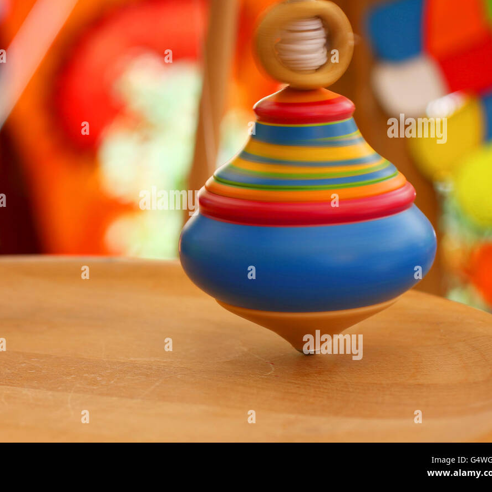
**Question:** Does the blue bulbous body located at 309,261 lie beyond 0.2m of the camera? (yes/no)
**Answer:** yes

